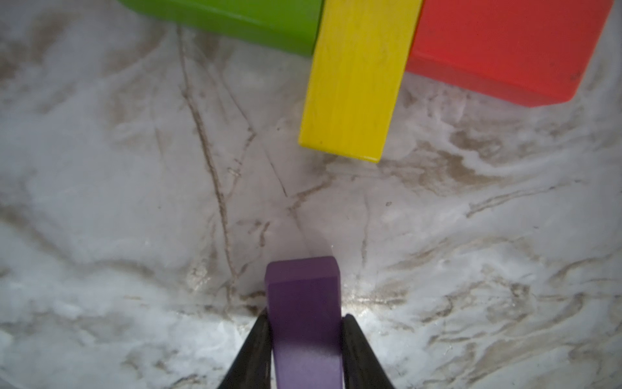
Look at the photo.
- the yellow block at (366,29) left or right of hand: right
- end effector tip to the red block at (512,50) distance: 11.8 centimetres
- the purple block at (303,287) offset above or below gripper aim (wrist camera): up by 2.3 centimetres
- gripper translation to the green block at (275,23): left by 0.9 centimetres / up by 10.3 centimetres / forward by 1.6 centimetres
- the yellow block at (366,29) z distance from camera: 6.5 centimetres
